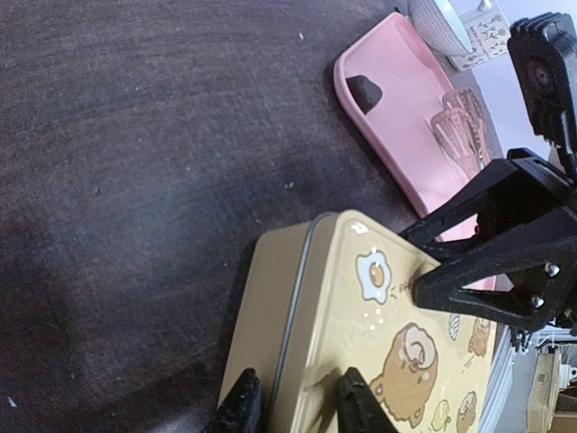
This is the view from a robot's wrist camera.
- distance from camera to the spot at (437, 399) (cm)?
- 13.3cm
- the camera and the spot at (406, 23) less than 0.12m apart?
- nope
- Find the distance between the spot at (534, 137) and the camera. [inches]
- 19.3in
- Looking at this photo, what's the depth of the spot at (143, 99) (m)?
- 0.113m
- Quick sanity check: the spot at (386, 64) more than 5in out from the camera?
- yep
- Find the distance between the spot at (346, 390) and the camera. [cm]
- 8.0cm
